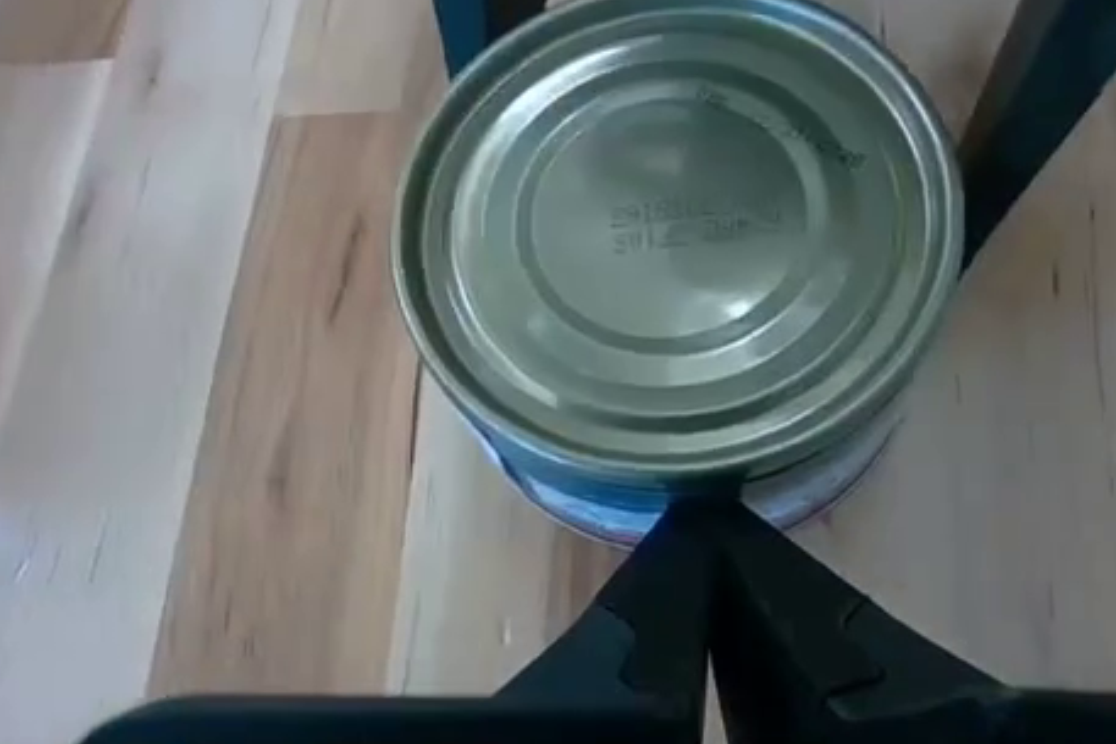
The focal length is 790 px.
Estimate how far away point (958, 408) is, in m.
0.14
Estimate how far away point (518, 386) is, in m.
0.10
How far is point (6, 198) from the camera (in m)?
0.17
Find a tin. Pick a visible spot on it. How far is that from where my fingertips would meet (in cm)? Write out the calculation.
Where the fingertips would meet: at (713, 540), depth ≈ 11.0 cm
Tin: at (675, 240), depth ≈ 10.4 cm
Ahead = object depth - fingertip depth = 10.4 - 11.0 = -0.6 cm
Right of the fingertips ≈ -0.6 cm
Down from the fingertips ≈ -4.0 cm
Distance = √(ahead² + right² + down²) = √((-0.6)² + (-0.6)² + (-4.0)²) = 4.1 cm
